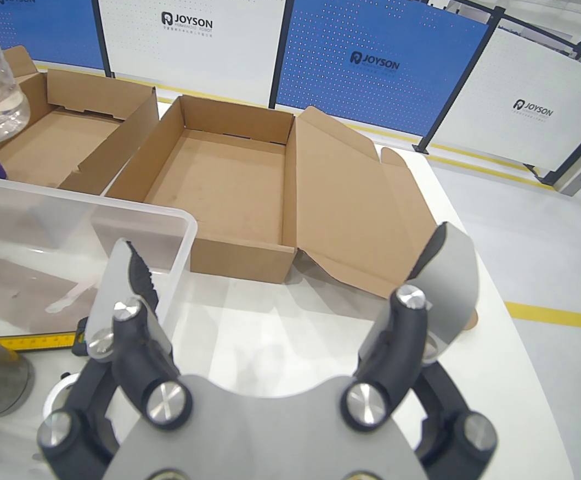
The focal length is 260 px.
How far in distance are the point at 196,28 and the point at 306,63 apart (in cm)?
91.8

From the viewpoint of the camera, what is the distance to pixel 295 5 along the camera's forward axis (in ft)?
5.766

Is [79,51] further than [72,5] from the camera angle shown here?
Yes

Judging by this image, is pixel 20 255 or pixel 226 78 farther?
pixel 226 78

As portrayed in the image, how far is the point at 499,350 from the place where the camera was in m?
0.333

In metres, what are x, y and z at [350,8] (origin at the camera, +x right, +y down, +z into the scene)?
(0.442, -1.657, 1.766)

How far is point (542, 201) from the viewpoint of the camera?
7.639 feet

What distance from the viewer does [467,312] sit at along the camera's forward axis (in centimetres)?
7.5

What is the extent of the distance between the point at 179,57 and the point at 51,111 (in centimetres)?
211.1

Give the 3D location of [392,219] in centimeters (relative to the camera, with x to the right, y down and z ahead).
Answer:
(16.0, -3.2, 42.1)

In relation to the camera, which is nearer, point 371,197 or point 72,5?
point 371,197

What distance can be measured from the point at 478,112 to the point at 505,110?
22.0 cm

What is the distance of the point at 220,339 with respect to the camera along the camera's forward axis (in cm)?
26.7

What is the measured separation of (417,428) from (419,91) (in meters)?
2.576

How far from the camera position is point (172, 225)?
0.239m

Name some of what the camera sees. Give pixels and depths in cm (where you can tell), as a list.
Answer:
- cardboard box [80, 134]: 41.0 cm
- tabletop [272, 322]: 29.1 cm
- clear bin [58, 202]

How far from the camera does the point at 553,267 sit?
1710 millimetres

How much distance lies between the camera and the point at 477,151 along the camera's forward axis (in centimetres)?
258.7
